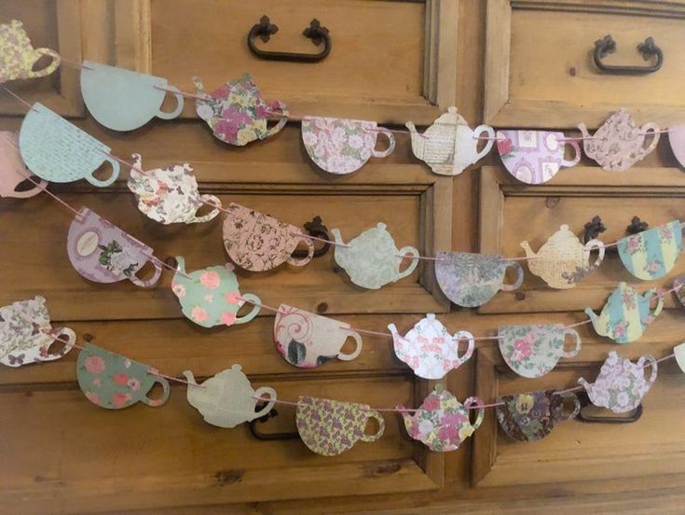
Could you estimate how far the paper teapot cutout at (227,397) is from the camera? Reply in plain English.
Roughly 103.1 cm.
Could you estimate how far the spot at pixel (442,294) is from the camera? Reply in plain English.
Roughly 106.6 cm.
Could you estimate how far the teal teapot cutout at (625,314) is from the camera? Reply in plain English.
Roughly 109.9 cm.
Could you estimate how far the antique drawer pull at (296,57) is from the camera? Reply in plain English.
Roughly 101.4 cm.
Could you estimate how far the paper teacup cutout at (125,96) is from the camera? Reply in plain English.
Roughly 98.1 cm.
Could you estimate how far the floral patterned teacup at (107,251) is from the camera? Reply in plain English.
Roughly 99.4 cm.
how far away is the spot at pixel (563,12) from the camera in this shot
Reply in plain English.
That's 106.8 cm.
